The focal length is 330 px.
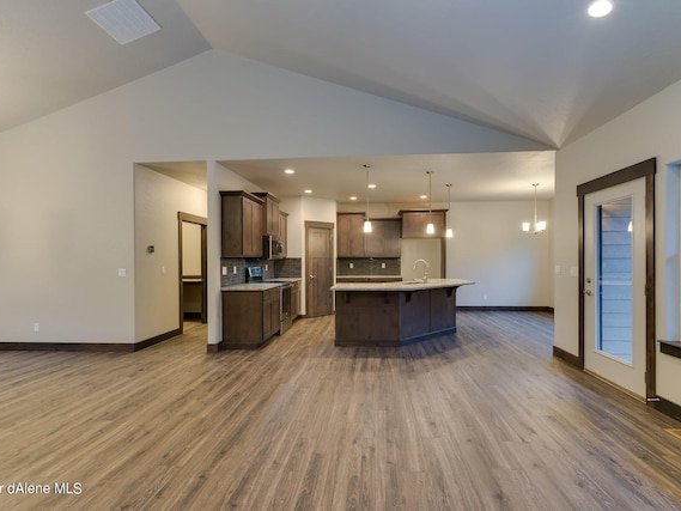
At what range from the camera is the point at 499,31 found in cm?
271

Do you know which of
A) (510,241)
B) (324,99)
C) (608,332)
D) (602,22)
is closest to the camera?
(602,22)

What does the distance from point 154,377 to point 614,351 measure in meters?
5.01

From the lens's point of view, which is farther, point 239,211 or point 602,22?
point 239,211

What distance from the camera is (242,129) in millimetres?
4830

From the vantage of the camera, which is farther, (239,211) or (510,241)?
(510,241)

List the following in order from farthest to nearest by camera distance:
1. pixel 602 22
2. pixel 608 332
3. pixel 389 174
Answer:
pixel 389 174 → pixel 608 332 → pixel 602 22

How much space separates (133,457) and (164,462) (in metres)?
0.25

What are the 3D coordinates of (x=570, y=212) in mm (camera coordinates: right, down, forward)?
(2902, -544, 4149)

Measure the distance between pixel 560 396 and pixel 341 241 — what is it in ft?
19.4

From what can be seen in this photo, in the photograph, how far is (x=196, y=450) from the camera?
2322 millimetres

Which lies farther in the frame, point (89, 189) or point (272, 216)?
point (272, 216)

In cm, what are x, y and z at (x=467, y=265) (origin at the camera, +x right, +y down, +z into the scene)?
(320, 24, 831)

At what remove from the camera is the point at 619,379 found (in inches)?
130

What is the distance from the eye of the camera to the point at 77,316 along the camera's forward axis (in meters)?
4.94

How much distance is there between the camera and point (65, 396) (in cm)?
329

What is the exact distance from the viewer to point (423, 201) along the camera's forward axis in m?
8.30

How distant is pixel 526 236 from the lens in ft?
26.6

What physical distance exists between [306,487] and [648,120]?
403 cm

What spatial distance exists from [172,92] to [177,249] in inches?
99.9

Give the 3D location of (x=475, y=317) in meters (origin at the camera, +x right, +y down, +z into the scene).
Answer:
(3.03, 1.39, 7.39)

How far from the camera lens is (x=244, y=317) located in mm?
4955

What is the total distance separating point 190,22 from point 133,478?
4.73 m
